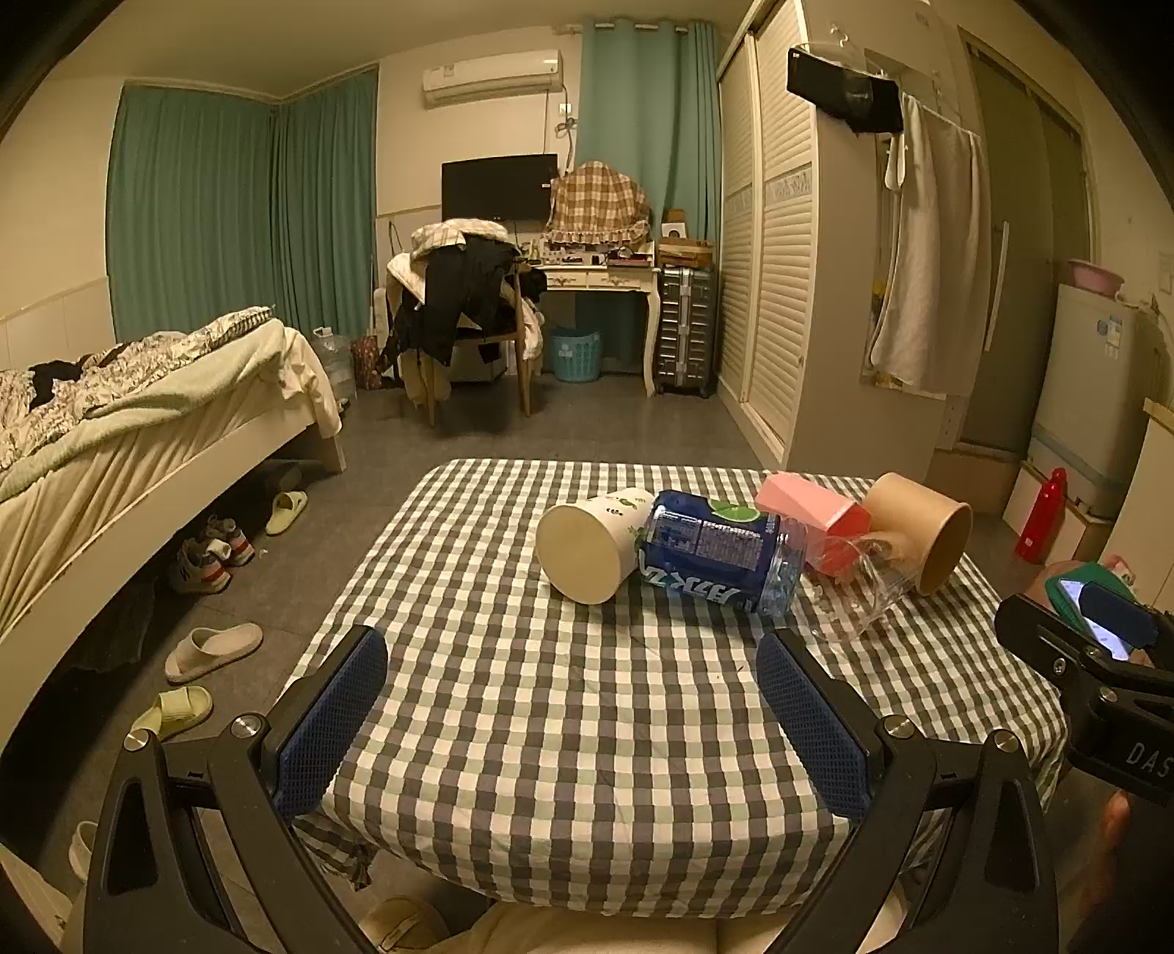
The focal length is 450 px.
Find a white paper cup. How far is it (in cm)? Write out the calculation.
Position in the image: (591, 544)
Edges: (538, 525), (636, 552)
Apparent span = sqrt((636 - 538)**2 + (552 - 525)**2) = 102 px
Actual span ~ 7.0 cm
Depth = focal length * actual span / apparent span = 450 * 7.0 / 102 = 30.9 cm
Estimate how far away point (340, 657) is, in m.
0.086
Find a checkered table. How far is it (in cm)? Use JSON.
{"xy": [558, 734], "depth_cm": 21.4}
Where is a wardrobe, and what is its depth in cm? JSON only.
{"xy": [793, 294], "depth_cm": 132.3}
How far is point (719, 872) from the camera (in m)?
0.152
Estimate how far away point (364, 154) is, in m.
2.239
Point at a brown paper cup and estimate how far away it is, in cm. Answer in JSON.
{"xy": [921, 529], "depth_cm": 27.4}
